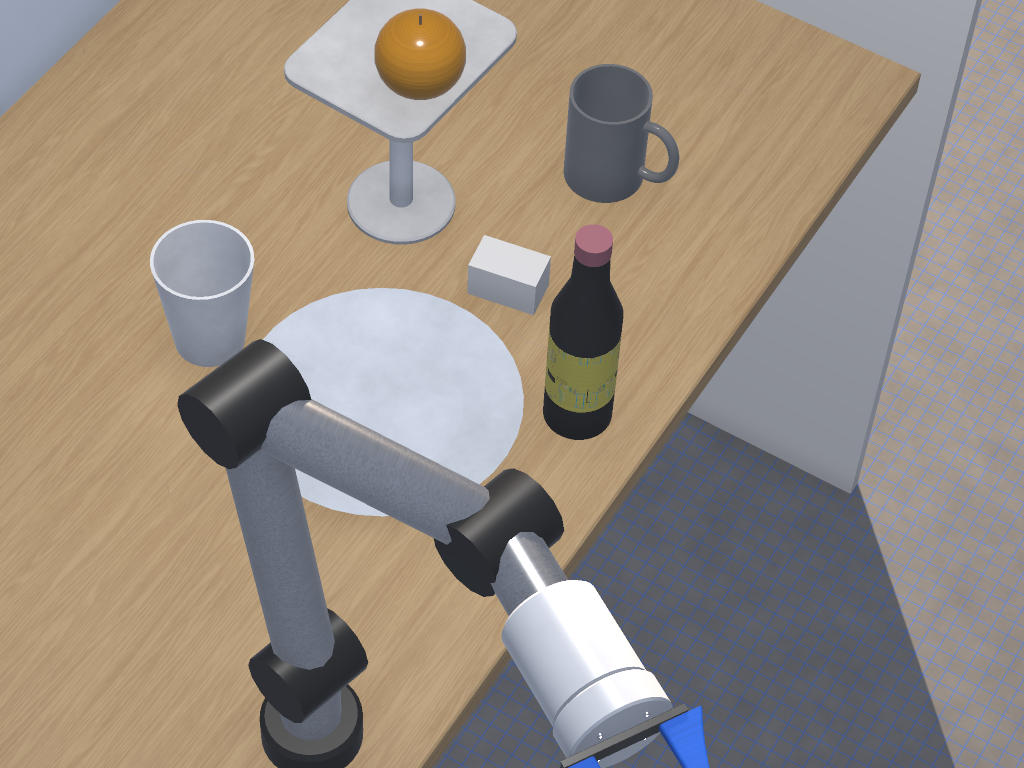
> Depth estimate for the cup @ 204,273, please. (in m) Round it. Just the number.
2.2
> Is the block @ 508,275 less than 4 m away from where the picture was taken? Yes or no?
Yes
> The plate @ 406,379 or the spot at pixel 606,600, farther from camera?
spot at pixel 606,600
> Please tell me the depth of the bottle @ 584,342 as seen from the camera. (in m) Round it. Just the number.
2.0
> Camera-to-spot at pixel 1022,395 range? (in m) Round it. Just the number.
3.2
> Quick check: how far is the plate @ 406,379 from the cup @ 204,273? (in m) Round it. Just the number.
0.2
> Is the spot at pixel 582,129 nearer the camera than the spot at pixel 445,761, or is it the reverse?
spot at pixel 582,129
